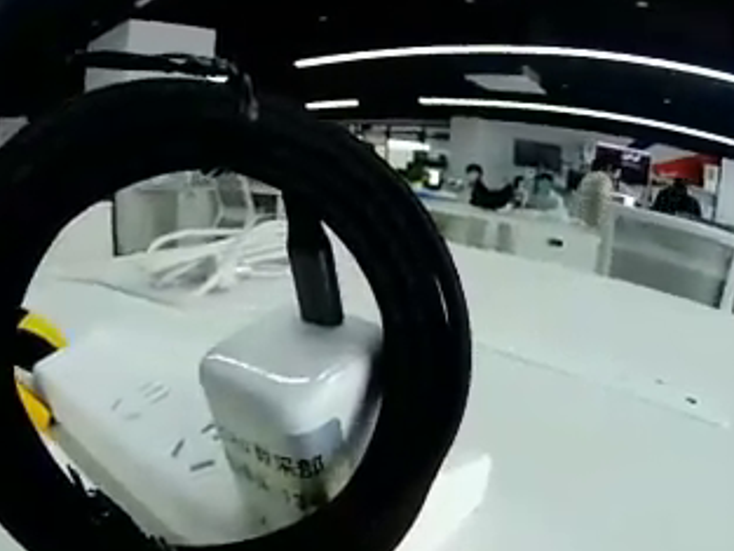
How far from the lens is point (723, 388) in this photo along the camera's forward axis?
33.3 cm

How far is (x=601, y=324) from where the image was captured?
0.479 meters

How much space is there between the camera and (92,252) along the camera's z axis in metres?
2.030

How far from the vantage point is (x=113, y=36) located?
4.081m

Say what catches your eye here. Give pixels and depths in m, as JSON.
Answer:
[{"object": "charger", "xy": [287, 427], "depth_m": 0.084}, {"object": "power strip", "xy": [139, 404], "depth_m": 0.175}]

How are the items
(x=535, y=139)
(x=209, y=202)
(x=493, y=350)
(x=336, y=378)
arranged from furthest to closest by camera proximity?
(x=535, y=139) → (x=209, y=202) → (x=493, y=350) → (x=336, y=378)

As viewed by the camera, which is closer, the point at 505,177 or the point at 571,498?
the point at 571,498

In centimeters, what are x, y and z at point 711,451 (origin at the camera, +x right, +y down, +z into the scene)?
(21.0, 9.0, 23.1)

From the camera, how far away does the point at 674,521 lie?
0.554 ft

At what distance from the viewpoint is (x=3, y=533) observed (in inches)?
4.83

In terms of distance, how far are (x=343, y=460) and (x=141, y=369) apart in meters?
0.149

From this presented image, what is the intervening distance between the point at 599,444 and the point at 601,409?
0.166ft

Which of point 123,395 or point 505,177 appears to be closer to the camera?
point 123,395

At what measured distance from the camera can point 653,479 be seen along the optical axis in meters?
0.201

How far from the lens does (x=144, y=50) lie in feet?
13.250

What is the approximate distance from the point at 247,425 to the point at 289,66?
5646mm

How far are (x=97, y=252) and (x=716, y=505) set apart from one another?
2345 millimetres

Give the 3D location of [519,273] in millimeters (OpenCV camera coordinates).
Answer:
(231, -10, 733)
